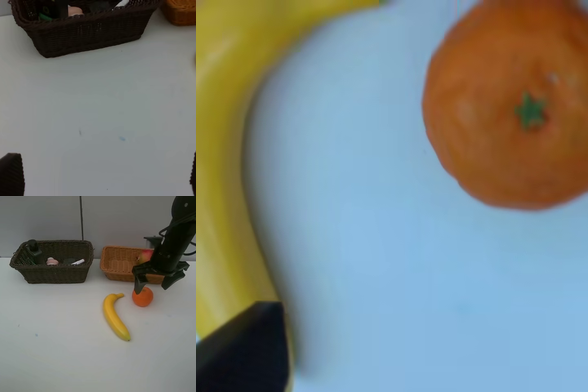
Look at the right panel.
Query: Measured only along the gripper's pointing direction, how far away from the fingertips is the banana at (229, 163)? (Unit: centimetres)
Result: 9.5 cm
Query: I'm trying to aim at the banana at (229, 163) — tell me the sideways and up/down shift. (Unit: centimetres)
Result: left by 9.7 cm; up by 1.0 cm
